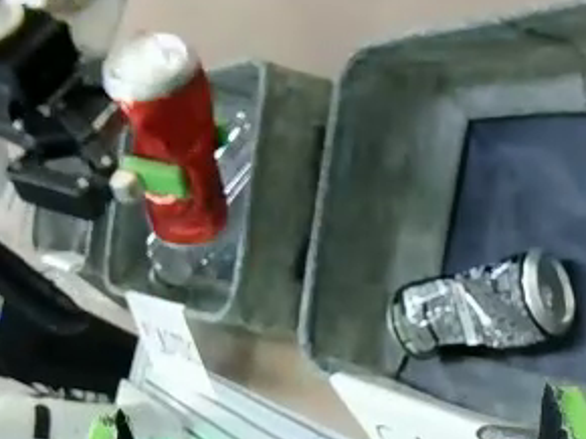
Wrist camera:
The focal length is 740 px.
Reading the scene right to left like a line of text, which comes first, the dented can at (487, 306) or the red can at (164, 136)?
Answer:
The dented can.
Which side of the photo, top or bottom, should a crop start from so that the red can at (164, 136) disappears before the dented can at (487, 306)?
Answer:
Top.
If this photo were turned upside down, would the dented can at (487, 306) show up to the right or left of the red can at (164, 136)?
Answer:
Left.
